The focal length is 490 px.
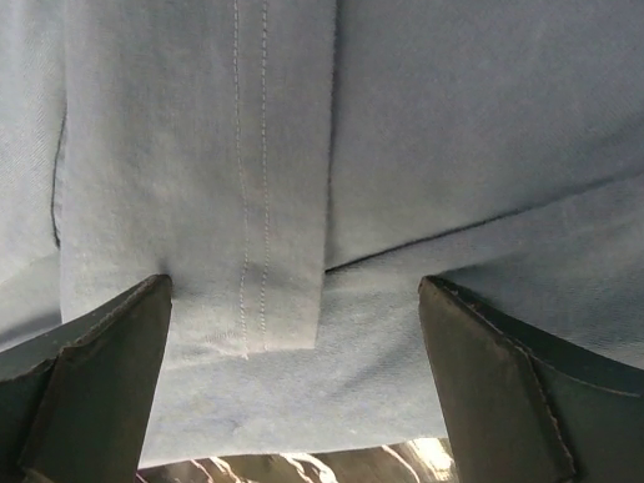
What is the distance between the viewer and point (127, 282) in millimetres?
154

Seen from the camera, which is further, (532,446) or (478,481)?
(478,481)

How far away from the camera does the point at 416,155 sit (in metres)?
0.125

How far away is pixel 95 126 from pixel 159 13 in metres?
0.037

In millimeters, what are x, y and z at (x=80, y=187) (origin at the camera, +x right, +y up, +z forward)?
(-71, 16, 140)

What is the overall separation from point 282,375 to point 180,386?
5.0cm

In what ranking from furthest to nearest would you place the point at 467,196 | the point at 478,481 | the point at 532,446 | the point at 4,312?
the point at 4,312 → the point at 467,196 → the point at 478,481 → the point at 532,446

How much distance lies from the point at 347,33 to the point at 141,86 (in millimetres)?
53

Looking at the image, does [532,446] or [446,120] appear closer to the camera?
[532,446]

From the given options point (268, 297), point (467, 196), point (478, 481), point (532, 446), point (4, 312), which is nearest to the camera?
point (532, 446)

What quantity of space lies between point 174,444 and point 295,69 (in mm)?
198

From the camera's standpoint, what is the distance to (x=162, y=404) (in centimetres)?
22.0

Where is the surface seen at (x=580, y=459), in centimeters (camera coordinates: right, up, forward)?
(3.5, -3.0, 6.8)

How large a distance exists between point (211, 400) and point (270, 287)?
0.281 feet

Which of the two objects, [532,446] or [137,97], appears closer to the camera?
[532,446]

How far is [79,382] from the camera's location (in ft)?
0.285

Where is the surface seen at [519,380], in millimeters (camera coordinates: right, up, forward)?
(34, -24, 86)

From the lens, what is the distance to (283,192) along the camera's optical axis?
0.133 metres

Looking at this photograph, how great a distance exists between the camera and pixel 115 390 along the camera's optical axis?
0.105 metres

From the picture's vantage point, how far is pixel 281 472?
249mm

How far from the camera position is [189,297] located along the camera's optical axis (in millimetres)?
157

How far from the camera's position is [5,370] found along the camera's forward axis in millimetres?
78
